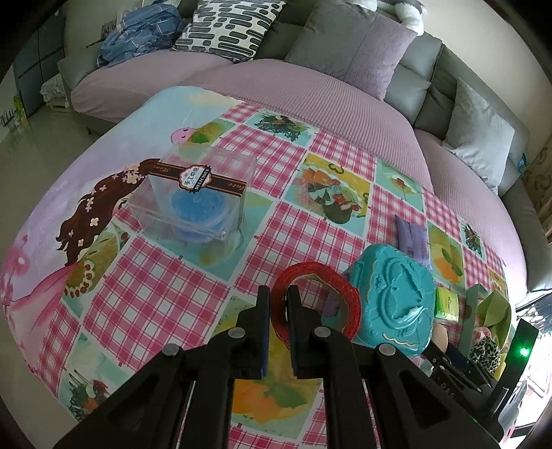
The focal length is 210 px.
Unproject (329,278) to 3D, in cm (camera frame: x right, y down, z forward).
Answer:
(3.2, 2.4, 12.1)

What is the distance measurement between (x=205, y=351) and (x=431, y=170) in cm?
72.1

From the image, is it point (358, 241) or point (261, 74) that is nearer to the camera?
point (358, 241)

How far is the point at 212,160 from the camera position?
0.887 ft

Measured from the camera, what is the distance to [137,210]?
151 millimetres

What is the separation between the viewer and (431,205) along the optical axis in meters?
0.341

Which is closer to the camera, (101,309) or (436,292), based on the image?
(101,309)

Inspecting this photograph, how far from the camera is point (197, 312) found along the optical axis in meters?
0.180

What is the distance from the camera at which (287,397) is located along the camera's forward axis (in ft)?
0.508

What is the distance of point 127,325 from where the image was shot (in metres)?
0.153

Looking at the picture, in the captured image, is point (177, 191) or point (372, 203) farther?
point (372, 203)

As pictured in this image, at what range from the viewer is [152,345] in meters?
0.152

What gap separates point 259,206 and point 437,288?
0.262m

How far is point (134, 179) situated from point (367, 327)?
0.303 m

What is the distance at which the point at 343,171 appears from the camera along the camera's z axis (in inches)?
12.54

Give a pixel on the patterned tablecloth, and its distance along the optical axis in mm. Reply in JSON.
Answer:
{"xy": [165, 297], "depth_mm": 179}

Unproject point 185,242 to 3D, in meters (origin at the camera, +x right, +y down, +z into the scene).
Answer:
(-0.095, 0.005, 0.211)

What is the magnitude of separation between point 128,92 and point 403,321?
2.832 ft

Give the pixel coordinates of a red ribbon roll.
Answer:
[321,301]
